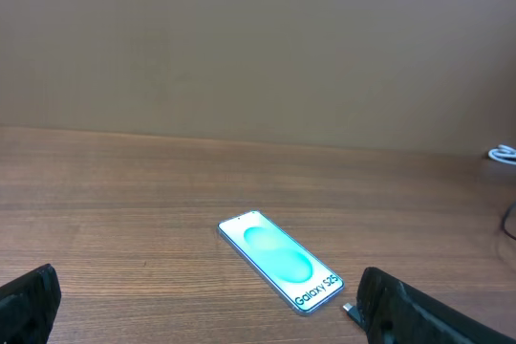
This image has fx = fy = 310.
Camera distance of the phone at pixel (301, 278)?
32.7 cm

